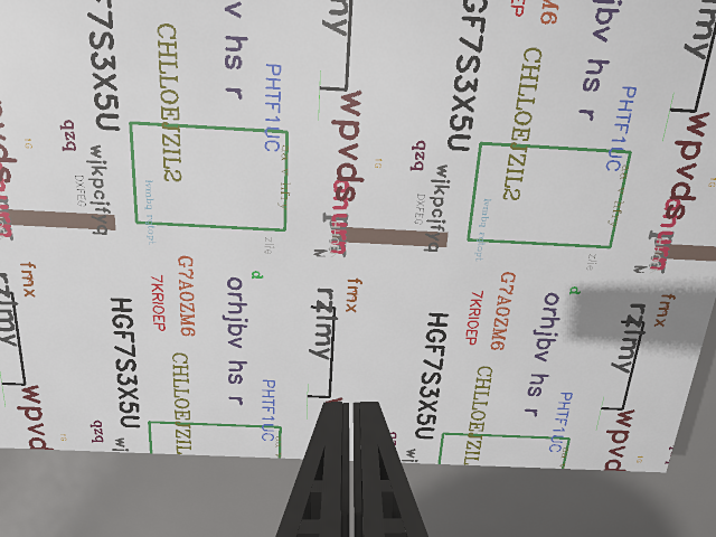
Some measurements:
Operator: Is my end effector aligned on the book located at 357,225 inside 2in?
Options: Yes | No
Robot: Yes
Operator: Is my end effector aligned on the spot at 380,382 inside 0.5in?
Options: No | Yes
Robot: No
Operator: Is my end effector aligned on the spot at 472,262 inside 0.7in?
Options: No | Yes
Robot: No
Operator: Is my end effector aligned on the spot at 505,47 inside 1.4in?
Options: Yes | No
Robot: No
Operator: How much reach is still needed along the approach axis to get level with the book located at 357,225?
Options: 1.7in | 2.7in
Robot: 2.7in
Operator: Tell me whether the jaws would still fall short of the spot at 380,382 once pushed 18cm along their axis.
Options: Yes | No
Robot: No
